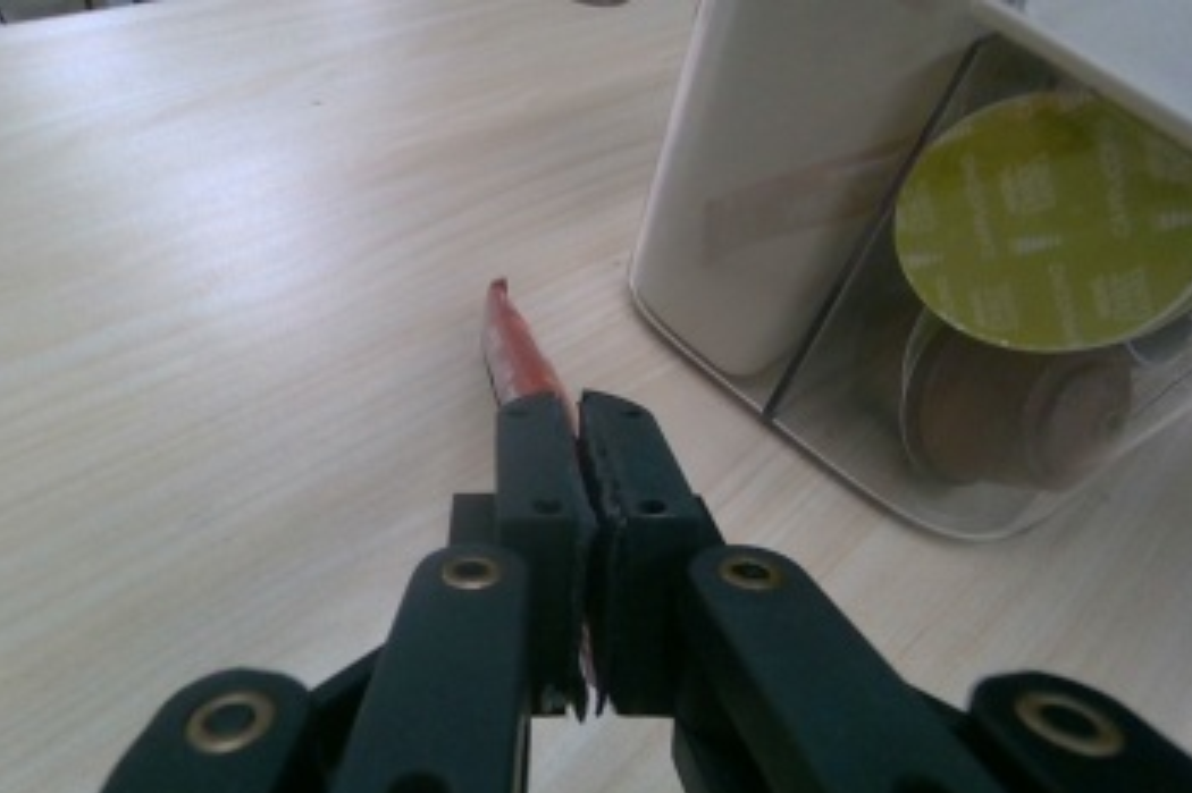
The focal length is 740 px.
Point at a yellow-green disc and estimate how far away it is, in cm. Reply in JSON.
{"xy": [1057, 219], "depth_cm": 14.4}
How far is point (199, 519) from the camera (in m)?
0.185
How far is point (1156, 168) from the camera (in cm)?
13.0
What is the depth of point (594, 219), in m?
0.291
